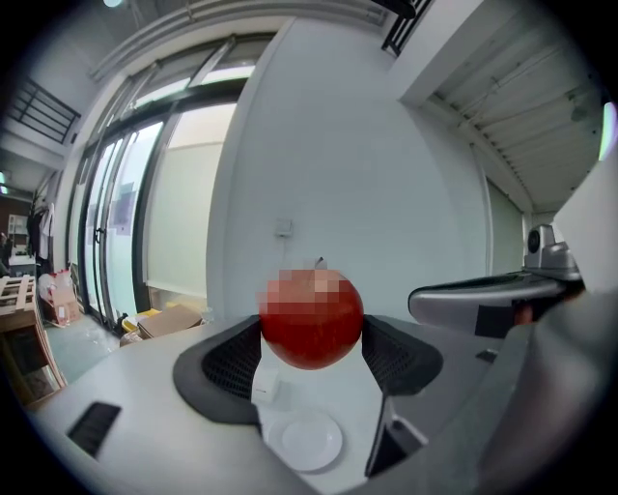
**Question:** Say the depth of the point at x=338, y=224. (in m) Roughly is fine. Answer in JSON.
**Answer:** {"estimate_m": 0.70}

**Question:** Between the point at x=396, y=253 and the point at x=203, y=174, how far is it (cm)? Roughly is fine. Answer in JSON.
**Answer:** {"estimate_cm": 144}

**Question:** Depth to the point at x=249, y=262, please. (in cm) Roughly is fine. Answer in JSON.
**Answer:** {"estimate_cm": 65}

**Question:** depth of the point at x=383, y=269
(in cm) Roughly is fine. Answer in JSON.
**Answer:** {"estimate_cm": 72}

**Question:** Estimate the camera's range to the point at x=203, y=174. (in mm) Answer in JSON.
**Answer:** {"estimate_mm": 912}

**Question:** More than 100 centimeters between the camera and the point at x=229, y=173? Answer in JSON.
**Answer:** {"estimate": false}

